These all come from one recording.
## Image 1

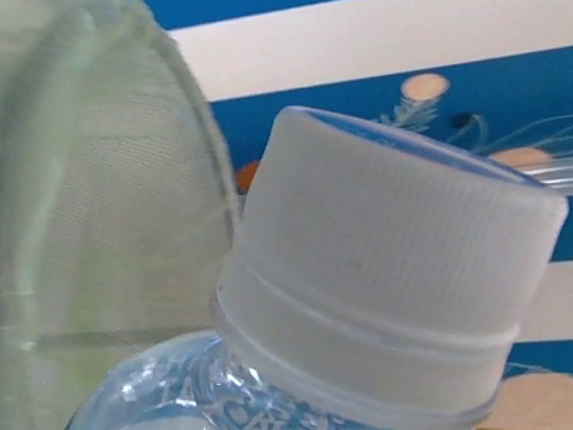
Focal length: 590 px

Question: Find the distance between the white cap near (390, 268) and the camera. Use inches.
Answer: 2.5 inches

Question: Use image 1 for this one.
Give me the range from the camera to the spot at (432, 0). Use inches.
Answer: 22.6 inches

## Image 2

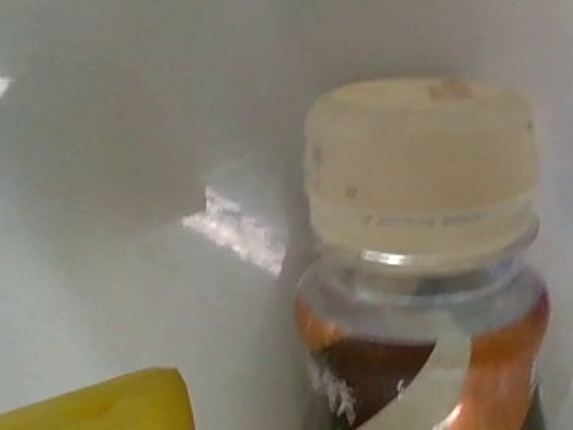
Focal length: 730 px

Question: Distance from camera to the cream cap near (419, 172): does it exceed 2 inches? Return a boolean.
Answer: true

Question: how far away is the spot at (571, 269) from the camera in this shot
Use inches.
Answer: 5.3 inches

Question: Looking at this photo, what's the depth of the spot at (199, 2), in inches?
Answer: 4.2 inches

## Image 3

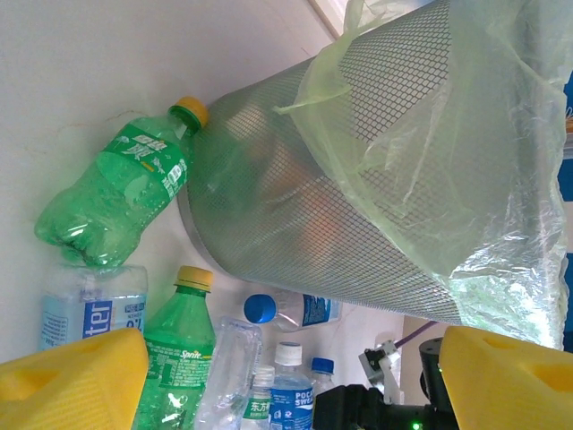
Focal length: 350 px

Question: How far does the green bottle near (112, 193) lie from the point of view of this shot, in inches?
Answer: 9.3 inches

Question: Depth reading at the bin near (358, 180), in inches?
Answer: 7.6 inches

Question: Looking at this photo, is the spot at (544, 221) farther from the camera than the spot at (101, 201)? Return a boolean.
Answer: false

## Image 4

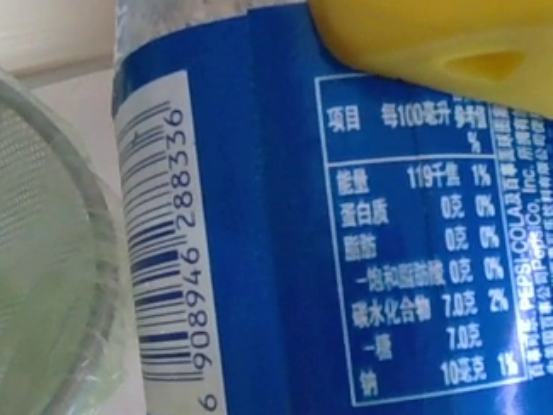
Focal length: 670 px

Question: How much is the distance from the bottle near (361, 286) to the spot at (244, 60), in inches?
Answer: 0.9 inches

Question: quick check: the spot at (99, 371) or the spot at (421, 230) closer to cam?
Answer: the spot at (421, 230)

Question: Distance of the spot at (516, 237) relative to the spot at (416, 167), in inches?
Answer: 0.5 inches

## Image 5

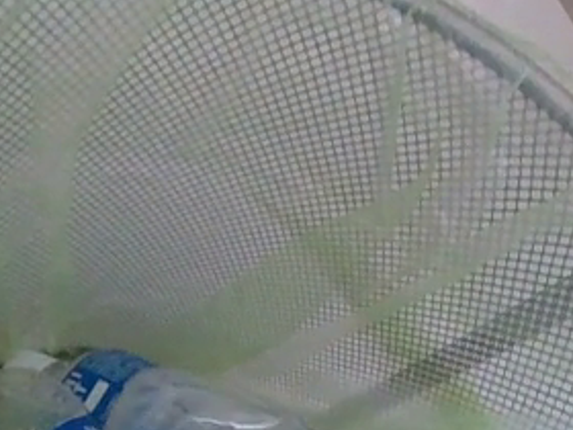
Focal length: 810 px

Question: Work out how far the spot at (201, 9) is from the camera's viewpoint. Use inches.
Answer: 7.9 inches

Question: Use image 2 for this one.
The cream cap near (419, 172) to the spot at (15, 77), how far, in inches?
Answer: 2.4 inches

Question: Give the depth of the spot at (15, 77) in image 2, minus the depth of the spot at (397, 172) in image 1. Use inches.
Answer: 1.8 inches

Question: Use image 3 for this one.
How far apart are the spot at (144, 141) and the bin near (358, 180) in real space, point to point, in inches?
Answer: 6.2 inches

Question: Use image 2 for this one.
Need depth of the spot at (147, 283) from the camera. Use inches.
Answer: 5.1 inches

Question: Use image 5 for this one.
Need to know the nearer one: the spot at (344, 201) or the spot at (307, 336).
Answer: the spot at (344, 201)

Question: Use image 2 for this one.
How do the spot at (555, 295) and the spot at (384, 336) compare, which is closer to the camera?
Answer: the spot at (384, 336)

